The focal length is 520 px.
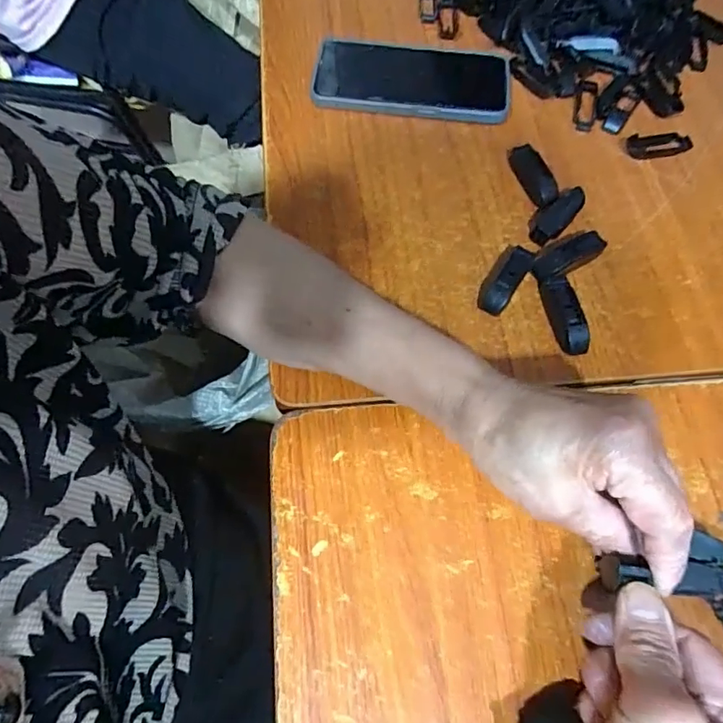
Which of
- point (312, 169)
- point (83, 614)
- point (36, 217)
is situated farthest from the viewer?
point (312, 169)

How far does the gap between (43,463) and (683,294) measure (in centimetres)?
40.3

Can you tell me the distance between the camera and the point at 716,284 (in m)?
0.370

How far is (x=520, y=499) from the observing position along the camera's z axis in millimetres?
254

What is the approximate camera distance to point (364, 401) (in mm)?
326

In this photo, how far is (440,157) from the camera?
16.36 inches

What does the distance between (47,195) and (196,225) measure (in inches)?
3.36

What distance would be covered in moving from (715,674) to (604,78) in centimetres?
45.0

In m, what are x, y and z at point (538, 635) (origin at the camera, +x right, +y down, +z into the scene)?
(0.094, 0.146, 0.276)

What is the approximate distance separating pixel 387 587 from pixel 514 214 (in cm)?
27.9

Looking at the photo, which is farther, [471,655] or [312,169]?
[312,169]

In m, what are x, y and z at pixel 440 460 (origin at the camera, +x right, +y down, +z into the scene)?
(0.047, 0.059, 0.309)

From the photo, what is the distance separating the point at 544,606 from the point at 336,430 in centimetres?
15.0

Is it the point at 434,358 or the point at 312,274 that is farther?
the point at 312,274

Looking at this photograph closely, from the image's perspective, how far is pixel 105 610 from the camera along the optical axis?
24.3 cm

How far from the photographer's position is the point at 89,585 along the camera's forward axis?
9.18 inches

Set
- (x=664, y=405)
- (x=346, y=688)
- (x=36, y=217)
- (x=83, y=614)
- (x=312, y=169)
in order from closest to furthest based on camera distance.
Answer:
(x=36, y=217), (x=83, y=614), (x=346, y=688), (x=664, y=405), (x=312, y=169)

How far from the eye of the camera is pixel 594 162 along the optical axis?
0.416 meters

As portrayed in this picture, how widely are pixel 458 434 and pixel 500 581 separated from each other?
3.51 inches

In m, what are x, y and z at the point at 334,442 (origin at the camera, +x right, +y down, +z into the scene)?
(-0.016, 0.049, 0.313)

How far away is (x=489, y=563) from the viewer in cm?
28.9

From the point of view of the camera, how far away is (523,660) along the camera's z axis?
10.68 inches

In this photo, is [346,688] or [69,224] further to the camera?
[346,688]
